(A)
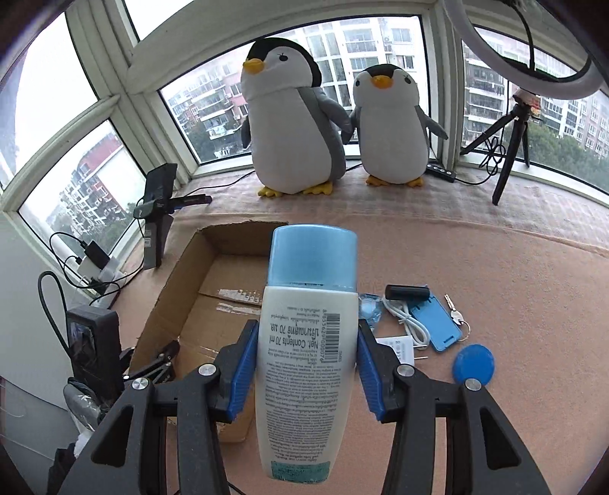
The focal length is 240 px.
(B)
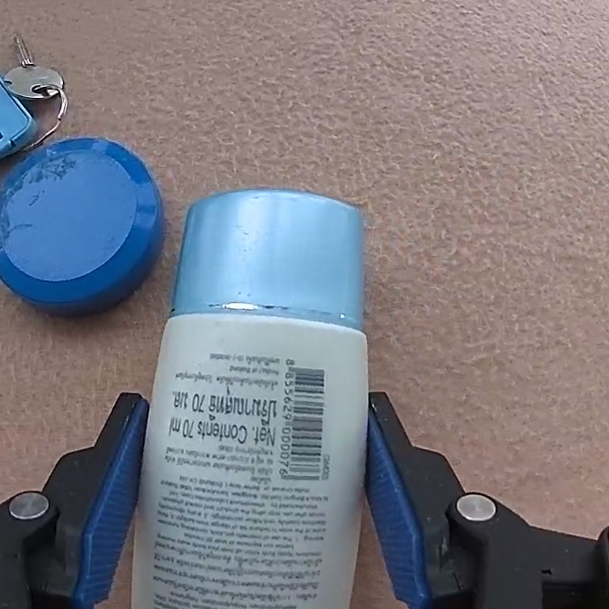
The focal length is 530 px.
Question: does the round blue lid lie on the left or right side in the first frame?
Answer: right

